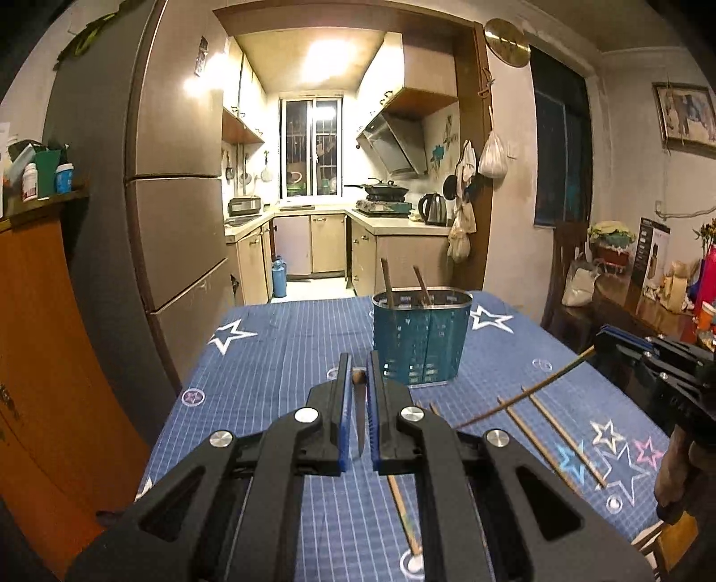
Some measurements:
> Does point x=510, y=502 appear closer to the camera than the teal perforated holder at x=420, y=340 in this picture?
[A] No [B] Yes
[B]
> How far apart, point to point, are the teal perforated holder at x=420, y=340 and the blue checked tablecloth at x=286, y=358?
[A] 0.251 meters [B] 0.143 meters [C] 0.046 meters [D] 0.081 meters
[A]
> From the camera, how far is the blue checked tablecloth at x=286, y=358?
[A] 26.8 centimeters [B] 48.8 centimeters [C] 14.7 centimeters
[B]
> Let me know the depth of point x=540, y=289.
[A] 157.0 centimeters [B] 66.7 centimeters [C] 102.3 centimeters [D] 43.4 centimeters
[A]
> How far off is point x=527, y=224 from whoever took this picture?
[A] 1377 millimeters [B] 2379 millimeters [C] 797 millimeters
[A]
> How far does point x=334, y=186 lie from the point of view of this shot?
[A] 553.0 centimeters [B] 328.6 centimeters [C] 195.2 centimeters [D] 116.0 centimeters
[B]
